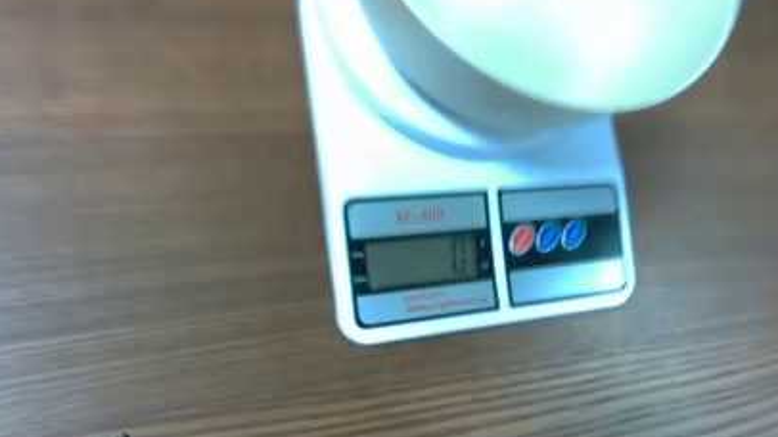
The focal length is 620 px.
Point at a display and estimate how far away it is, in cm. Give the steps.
Position in the image: (430, 259)
Endpoints: (366, 267), (477, 255)
Span in the image = √((477 − 366)² + (267 − 255)²) = 112 px
Physical span ≈ 5.1 cm
Distance = focal length × physical span ÷ span in the image = 620 × 5.1 ÷ 112 = 28.2 cm
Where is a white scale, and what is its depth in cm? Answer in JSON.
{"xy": [481, 230], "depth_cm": 28.4}
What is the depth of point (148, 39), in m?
0.267
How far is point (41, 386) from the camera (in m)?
0.231
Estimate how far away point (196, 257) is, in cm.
25.8
